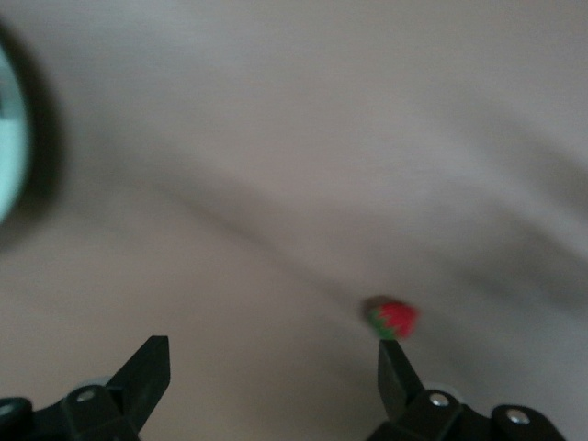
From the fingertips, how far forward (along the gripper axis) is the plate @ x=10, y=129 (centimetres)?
Approx. 8.1 cm.

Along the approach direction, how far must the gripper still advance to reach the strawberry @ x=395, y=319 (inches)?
Still 3.9 in.

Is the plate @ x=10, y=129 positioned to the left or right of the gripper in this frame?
Left, that's it.

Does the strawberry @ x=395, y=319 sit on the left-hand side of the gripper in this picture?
No

